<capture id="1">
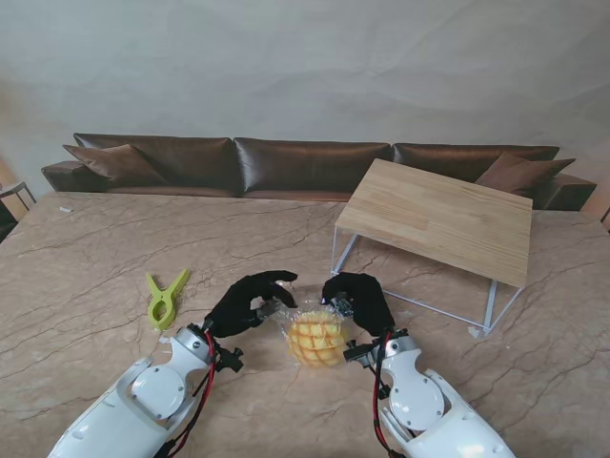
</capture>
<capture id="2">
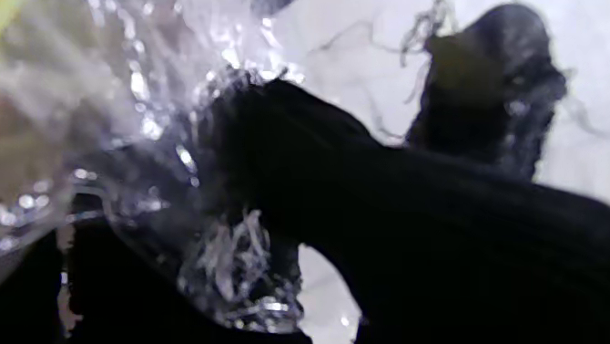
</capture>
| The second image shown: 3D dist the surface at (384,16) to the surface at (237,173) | 0.675 meters |
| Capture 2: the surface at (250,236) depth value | 0.098 meters |
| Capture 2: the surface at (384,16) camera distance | 0.726 meters |
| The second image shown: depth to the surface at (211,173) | 0.095 meters |
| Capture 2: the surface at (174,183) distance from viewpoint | 0.092 meters |
